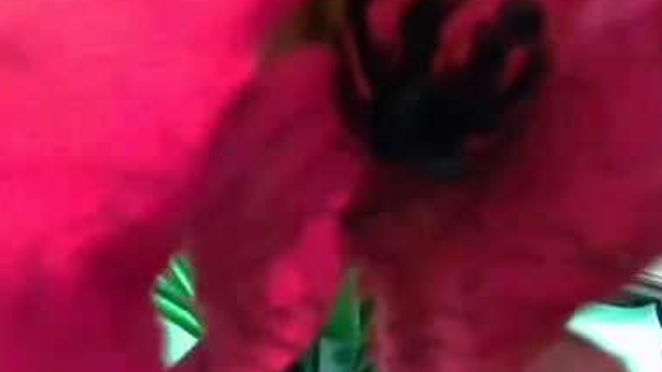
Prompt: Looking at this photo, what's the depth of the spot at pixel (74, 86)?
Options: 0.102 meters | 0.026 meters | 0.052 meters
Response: 0.052 meters

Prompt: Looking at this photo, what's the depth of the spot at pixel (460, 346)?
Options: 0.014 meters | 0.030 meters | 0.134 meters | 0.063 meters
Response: 0.063 meters

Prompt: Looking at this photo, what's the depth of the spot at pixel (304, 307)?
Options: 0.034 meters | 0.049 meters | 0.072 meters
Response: 0.072 meters

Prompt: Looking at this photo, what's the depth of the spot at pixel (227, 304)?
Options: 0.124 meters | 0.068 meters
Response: 0.068 meters

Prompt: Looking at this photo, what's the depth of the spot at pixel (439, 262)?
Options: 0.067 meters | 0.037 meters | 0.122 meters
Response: 0.067 meters

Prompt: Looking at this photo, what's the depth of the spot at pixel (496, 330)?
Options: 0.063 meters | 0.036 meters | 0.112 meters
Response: 0.063 meters

